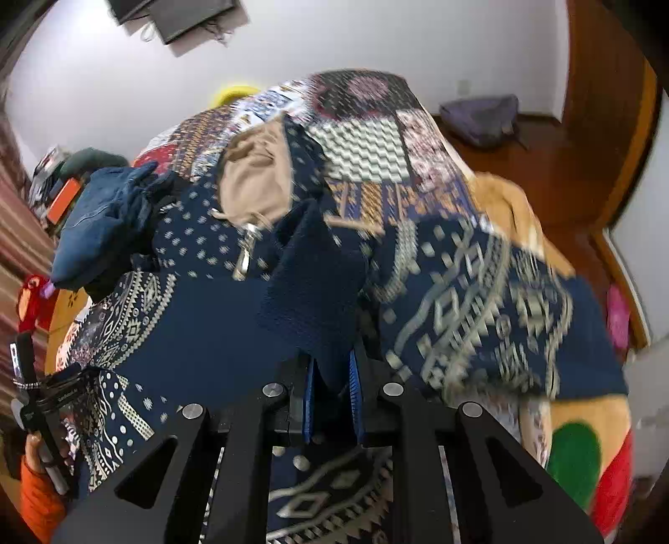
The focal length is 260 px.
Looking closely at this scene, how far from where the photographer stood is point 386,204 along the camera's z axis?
0.317m

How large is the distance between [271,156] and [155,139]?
0.489 meters

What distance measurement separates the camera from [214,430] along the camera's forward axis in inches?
2.43

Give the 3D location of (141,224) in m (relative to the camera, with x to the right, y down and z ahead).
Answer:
(-0.267, -0.075, 0.297)

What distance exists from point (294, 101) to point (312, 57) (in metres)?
0.779

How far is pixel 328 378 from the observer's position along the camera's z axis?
101 millimetres

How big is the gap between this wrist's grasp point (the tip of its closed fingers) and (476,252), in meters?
0.131

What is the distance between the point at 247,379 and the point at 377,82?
2.105 ft

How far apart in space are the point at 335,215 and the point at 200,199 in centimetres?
19.6

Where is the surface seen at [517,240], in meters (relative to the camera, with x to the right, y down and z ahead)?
(0.188, -0.035, 0.200)

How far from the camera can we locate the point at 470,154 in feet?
3.359

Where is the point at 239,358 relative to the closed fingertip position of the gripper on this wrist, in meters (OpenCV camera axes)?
(-0.078, 0.036, 0.081)

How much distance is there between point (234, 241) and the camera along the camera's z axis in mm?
298

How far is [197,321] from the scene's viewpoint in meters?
0.248

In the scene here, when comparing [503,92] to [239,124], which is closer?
[239,124]

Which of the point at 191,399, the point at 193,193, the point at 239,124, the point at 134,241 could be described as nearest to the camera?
the point at 191,399

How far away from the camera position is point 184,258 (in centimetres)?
29.4

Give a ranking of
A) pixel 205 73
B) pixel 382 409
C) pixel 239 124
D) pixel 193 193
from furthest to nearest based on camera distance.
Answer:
pixel 205 73 > pixel 239 124 > pixel 193 193 > pixel 382 409

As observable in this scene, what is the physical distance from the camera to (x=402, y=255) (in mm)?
184

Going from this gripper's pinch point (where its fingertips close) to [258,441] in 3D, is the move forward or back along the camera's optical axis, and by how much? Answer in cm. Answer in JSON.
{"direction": "back", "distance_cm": 7.3}

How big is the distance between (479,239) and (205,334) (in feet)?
0.875

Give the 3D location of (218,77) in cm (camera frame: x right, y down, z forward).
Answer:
(-53.9, -99.0, 91.1)

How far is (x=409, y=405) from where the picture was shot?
68 mm

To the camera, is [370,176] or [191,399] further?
[370,176]

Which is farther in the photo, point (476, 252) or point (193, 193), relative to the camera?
point (193, 193)

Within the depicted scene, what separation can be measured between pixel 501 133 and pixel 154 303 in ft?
4.790

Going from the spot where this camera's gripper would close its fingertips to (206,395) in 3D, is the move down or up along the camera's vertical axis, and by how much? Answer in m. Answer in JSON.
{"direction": "down", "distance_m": 0.069}
